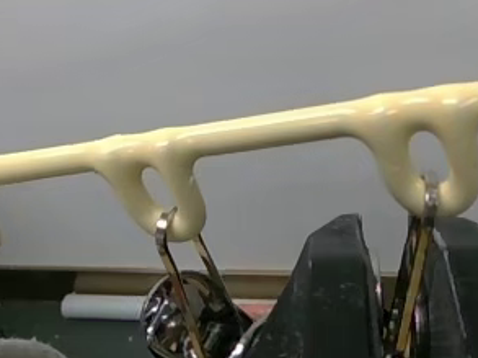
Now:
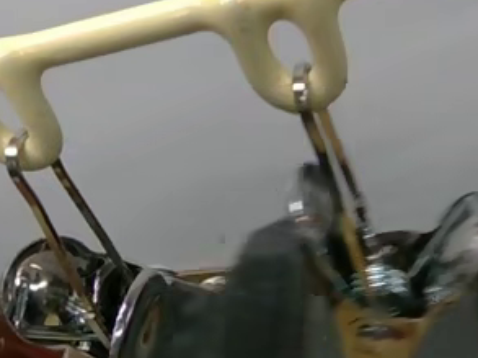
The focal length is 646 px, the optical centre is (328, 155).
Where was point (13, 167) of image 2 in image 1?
moved
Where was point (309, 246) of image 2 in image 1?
on the gripper
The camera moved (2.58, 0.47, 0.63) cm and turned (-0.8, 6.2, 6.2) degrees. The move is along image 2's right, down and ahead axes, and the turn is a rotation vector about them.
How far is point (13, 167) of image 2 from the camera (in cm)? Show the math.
Same point in image 1: it moved, so can't triangulate
Estimated depth ≈ 11.8 cm
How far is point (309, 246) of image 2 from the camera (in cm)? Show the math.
Same point in image 1: it moves with the camera, so can't triangulate
Estimated depth ≈ 9.6 cm
